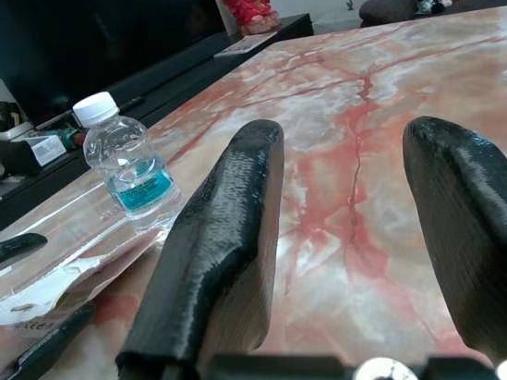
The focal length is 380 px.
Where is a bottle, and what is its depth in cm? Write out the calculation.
Location: (120, 151)
Opposite edges: (89, 97), (162, 229)
Apparent span = sqrt((162 - 89)**2 + (229 - 97)**2) = 151 px
True span ~ 12.7 cm
Distance from the camera = focal length * true span / apparent span = 380 * 12.7 / 151 = 32.0 cm
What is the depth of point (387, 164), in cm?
34.9
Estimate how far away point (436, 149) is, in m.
0.076
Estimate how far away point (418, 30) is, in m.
0.685
